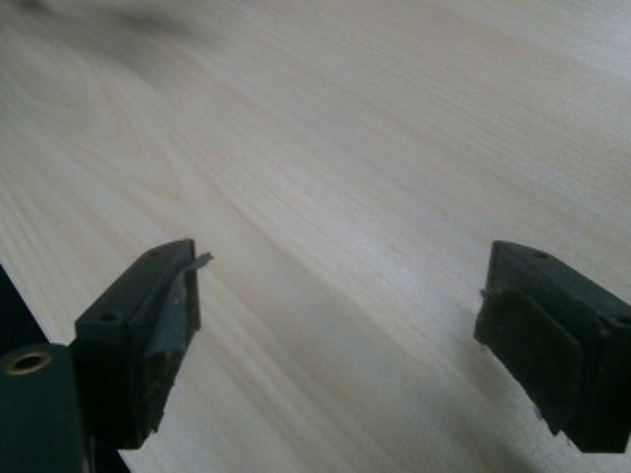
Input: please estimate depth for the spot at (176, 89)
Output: around 18.2 cm
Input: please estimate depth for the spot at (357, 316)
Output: around 12.9 cm
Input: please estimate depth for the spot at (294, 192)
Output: around 15.1 cm
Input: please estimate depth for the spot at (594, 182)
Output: around 13.5 cm
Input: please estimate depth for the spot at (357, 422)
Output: around 11.7 cm
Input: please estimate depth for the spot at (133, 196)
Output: around 16.1 cm
